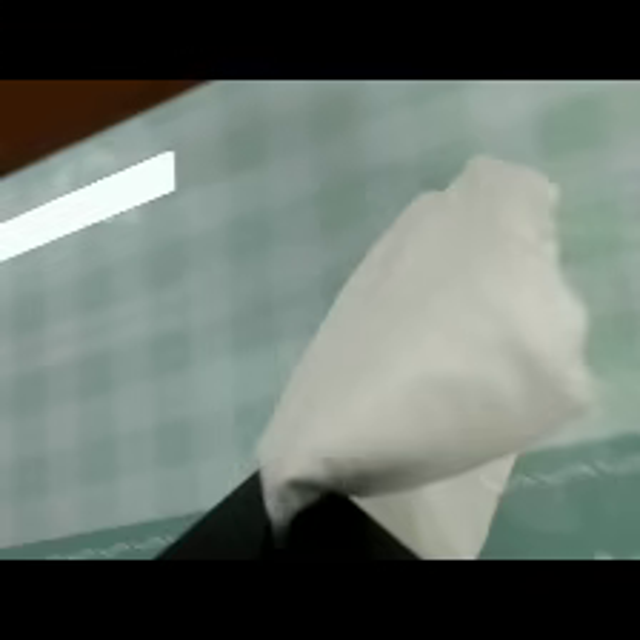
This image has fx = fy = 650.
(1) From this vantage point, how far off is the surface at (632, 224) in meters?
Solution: 0.408 metres
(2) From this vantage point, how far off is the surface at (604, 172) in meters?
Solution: 0.419 metres
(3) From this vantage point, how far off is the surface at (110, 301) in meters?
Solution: 0.579 metres
